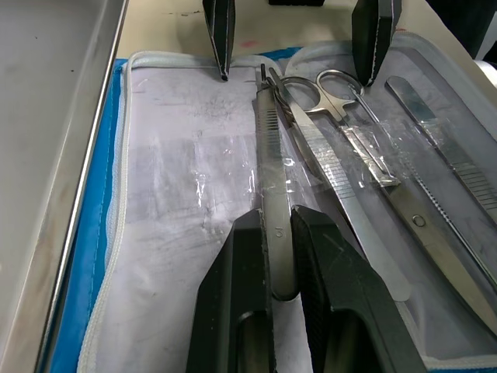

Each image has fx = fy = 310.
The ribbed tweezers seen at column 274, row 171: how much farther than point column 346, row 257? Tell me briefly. Around 2.1in deeper.
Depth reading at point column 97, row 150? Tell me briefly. 5.3in.
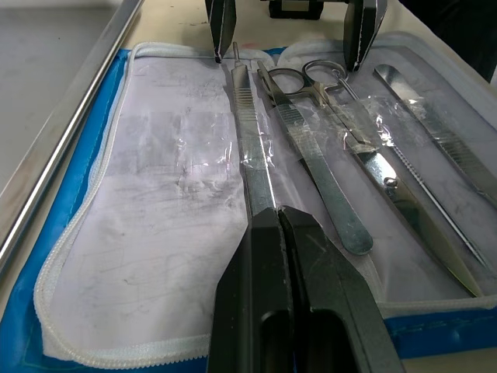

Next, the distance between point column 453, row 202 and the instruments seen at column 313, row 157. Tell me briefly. ~2.1in
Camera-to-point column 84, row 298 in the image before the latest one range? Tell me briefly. 4.0in or so.
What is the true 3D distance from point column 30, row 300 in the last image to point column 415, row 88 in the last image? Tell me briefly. approx 7.2in
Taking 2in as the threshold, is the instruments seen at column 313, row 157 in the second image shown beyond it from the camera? Yep
